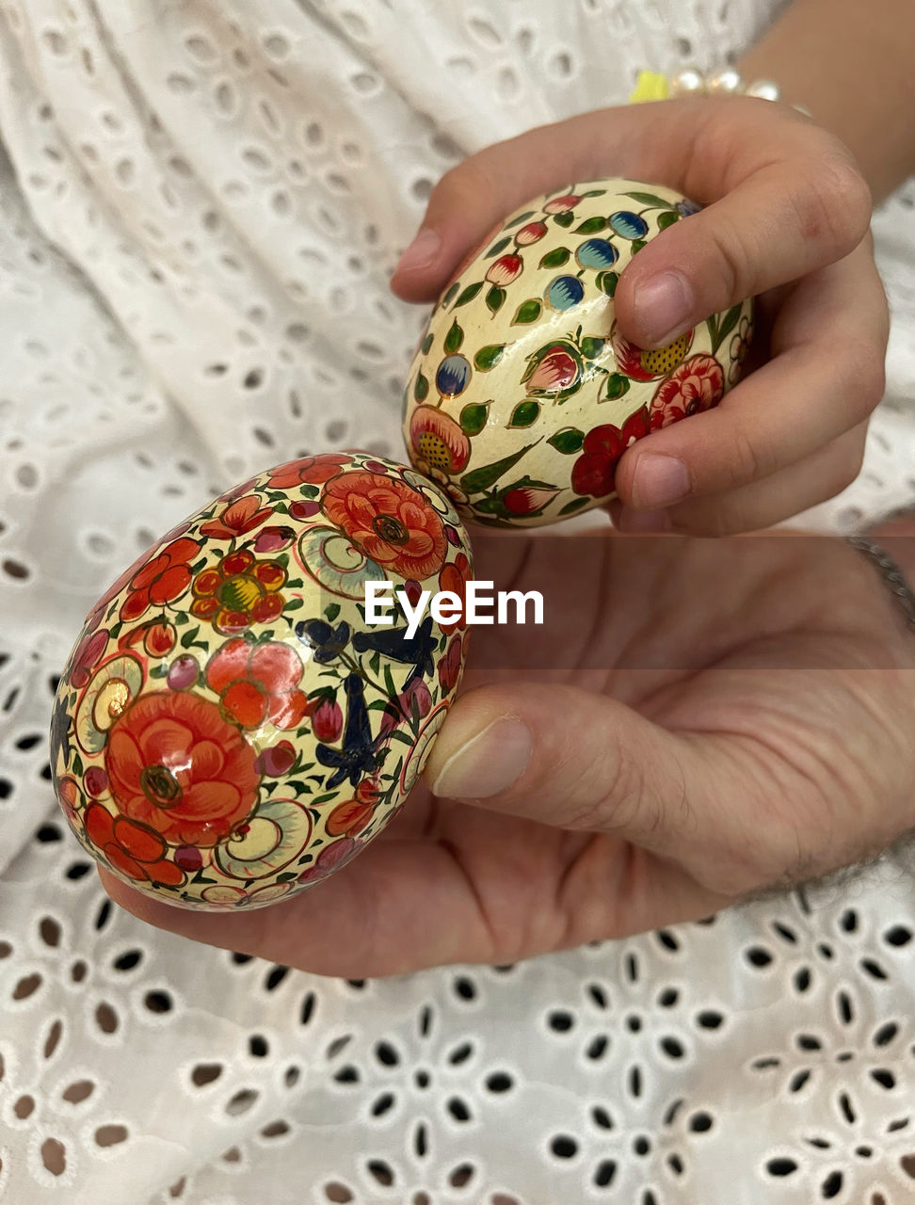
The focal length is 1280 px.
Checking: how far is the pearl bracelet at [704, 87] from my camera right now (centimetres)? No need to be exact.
Maybe 22 centimetres.

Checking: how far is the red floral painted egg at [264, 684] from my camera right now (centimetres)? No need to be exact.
Maybe 15 centimetres.

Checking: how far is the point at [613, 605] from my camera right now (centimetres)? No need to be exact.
Maybe 23 centimetres.

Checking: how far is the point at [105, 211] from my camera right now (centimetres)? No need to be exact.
Maybe 24 centimetres.

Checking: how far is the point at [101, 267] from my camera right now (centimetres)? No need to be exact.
Maybe 23 centimetres.

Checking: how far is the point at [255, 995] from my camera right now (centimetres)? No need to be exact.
Maybe 19 centimetres.

